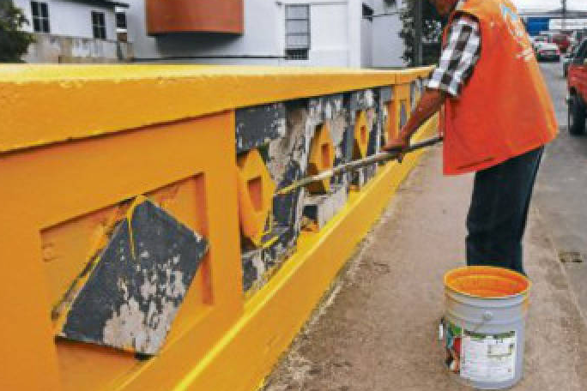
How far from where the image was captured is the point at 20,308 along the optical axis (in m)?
1.36

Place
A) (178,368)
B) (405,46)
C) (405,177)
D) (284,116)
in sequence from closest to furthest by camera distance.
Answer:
(178,368), (284,116), (405,177), (405,46)

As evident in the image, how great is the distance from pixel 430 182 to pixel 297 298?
4.22 meters

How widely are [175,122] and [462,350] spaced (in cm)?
154

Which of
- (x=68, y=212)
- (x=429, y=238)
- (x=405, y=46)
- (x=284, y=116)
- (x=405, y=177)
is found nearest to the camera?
(x=68, y=212)

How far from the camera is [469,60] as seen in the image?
276cm

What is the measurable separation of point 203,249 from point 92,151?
70cm

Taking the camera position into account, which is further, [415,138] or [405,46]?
[405,46]

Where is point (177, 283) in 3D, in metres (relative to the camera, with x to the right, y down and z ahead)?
(-0.36, 0.28, 2.00)

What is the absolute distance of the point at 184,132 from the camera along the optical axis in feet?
6.53

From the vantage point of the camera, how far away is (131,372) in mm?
1813

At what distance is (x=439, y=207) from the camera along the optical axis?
18.6 feet

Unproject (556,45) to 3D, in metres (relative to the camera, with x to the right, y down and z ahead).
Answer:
(19.69, -11.25, 43.51)

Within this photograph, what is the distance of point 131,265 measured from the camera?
1.77 metres

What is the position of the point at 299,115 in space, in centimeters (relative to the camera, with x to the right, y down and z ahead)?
(4, -42, 321)

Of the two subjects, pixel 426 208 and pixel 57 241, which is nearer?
pixel 57 241

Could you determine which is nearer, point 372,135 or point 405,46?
point 372,135

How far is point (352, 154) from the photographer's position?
14.8 feet

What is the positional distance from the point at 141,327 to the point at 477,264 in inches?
73.2

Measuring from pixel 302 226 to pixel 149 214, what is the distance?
1915mm

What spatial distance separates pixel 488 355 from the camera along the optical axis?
2.48 m

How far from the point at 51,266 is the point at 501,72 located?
2.12m

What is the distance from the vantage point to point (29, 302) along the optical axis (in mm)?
1383
